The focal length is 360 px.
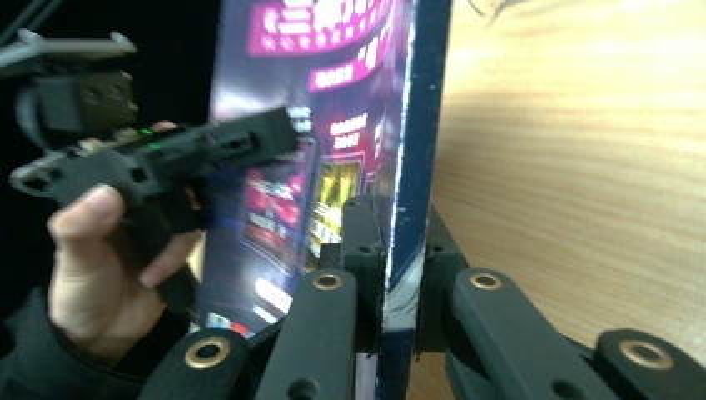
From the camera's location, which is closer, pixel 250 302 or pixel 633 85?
pixel 633 85

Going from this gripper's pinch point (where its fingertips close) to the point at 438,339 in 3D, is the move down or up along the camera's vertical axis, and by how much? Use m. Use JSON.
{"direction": "down", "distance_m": 0.025}

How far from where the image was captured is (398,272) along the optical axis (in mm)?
72

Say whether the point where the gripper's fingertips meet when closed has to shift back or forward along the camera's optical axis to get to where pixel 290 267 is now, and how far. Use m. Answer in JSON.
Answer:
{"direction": "forward", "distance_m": 0.078}

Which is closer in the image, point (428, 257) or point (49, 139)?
point (428, 257)

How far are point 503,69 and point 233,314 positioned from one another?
234 mm

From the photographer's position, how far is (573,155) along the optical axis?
0.561 ft

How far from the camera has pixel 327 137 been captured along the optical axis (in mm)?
178

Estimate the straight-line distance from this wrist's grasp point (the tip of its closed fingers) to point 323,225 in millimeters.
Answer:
68

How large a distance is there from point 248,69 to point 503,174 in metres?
0.156

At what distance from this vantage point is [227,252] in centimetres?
21.7

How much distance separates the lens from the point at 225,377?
0.050 m

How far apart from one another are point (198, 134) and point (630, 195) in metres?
0.192

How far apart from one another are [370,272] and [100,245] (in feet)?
0.578

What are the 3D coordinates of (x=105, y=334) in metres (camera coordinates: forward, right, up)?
(0.220, -0.151, -0.082)

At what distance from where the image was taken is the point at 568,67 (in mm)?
204

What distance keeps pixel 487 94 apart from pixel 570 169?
9.1cm

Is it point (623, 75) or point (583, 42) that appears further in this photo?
point (583, 42)

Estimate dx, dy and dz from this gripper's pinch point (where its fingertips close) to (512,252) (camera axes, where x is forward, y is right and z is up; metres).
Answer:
(0.053, 0.064, -0.018)

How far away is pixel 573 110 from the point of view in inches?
7.31

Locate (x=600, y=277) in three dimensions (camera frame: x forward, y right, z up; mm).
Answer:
(135, 93, -29)

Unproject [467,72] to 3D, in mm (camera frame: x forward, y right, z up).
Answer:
(270, 86, 95)

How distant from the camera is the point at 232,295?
21.5cm

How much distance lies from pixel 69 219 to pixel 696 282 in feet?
0.823

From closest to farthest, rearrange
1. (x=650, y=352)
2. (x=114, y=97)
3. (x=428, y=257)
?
(x=650, y=352) → (x=428, y=257) → (x=114, y=97)

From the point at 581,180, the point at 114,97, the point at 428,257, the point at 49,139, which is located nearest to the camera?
the point at 428,257

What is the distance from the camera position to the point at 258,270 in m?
0.204
